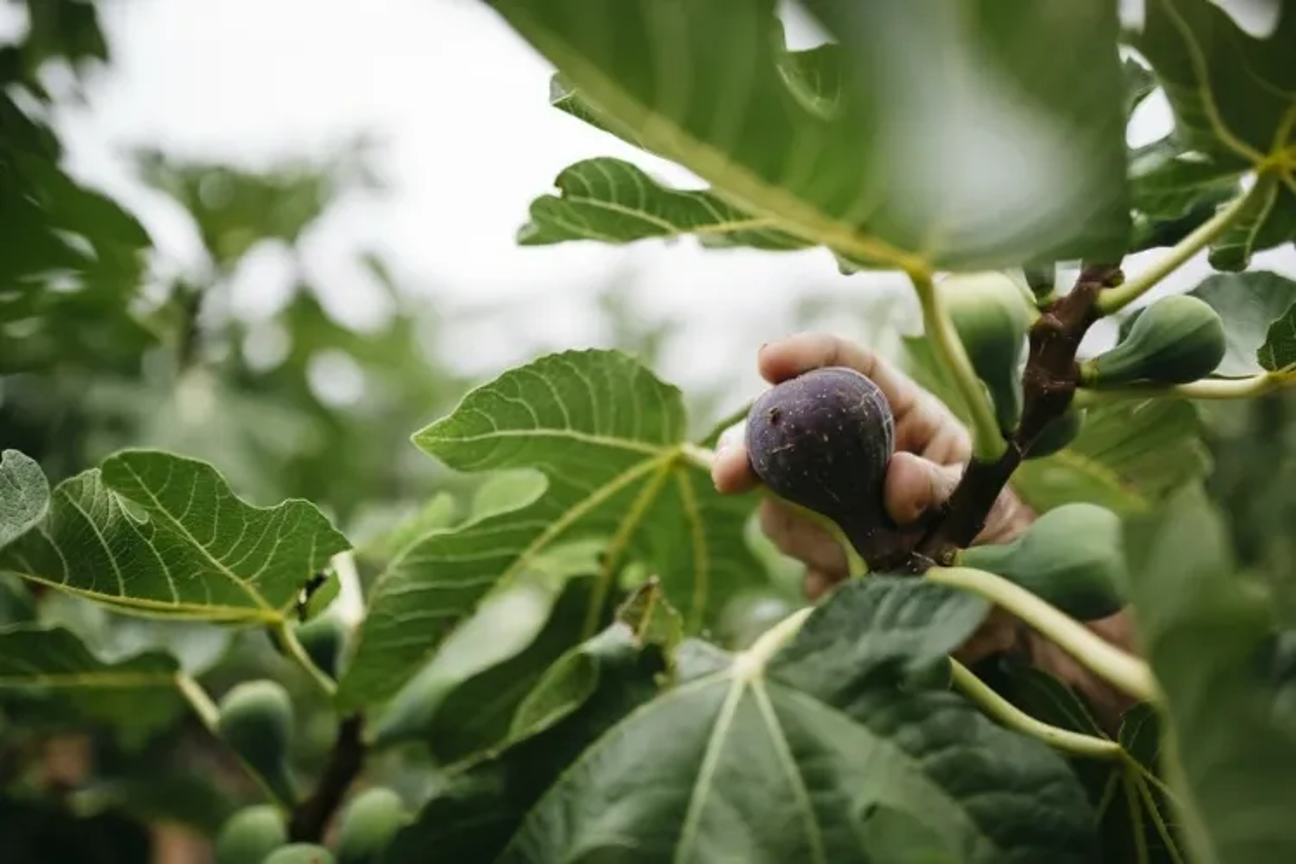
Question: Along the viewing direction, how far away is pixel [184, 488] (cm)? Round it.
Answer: 59 cm or so.

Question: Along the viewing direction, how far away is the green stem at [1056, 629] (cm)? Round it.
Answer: 51 cm or so.

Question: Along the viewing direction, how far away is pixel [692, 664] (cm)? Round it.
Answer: 56 cm or so.

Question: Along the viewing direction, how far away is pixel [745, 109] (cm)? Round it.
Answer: 49 cm or so.

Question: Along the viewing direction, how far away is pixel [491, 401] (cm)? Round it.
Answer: 64 cm or so.

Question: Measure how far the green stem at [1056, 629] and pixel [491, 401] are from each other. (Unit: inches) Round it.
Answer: Approximately 9 in.

